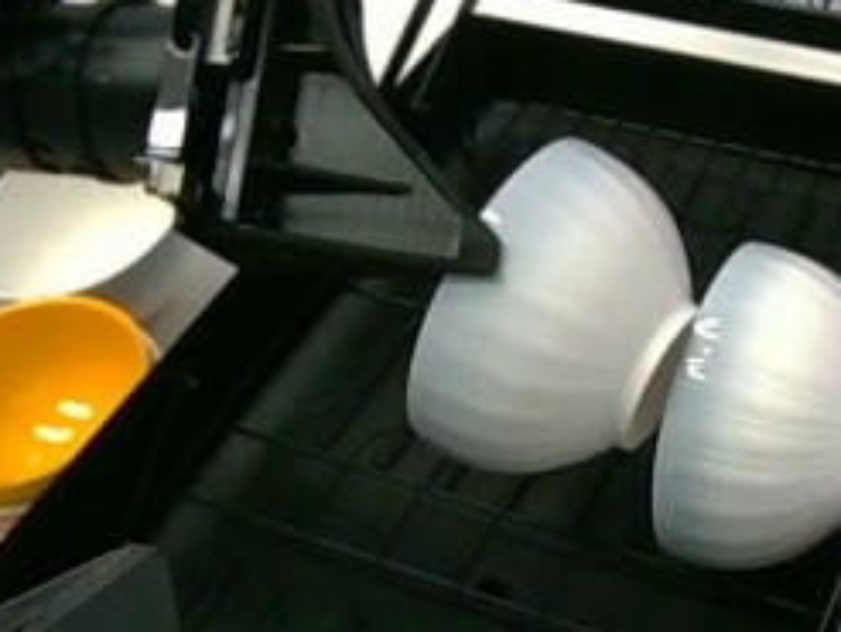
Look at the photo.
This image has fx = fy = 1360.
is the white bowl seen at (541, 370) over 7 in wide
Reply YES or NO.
NO
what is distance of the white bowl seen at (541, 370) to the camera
16.6 in
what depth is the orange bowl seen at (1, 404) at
24.2 in
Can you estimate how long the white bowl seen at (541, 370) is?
4.2 in
